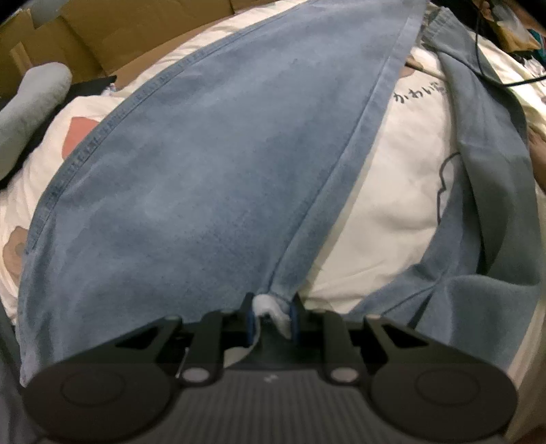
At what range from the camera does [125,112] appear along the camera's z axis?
19.5 centimetres

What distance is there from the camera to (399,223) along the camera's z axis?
0.534 feet

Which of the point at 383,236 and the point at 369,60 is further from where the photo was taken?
the point at 369,60

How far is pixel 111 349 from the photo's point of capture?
0.064 meters

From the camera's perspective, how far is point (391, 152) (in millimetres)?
181

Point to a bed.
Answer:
[402, 191]

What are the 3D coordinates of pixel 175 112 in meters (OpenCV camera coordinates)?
(-0.089, -0.112, 0.201)

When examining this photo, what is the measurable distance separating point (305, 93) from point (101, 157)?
19.2 cm

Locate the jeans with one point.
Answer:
(204, 177)

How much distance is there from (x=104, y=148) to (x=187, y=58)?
13.1cm

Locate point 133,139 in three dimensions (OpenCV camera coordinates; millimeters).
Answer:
(-125, -86, 191)

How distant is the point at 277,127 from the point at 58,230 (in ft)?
0.684

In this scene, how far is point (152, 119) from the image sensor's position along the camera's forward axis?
0.198 m

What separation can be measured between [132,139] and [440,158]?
0.272 meters

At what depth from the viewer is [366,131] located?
0.599 feet

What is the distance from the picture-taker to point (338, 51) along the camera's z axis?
21.7 cm

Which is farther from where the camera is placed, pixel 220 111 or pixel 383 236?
pixel 220 111

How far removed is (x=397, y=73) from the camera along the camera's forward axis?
20.4 cm
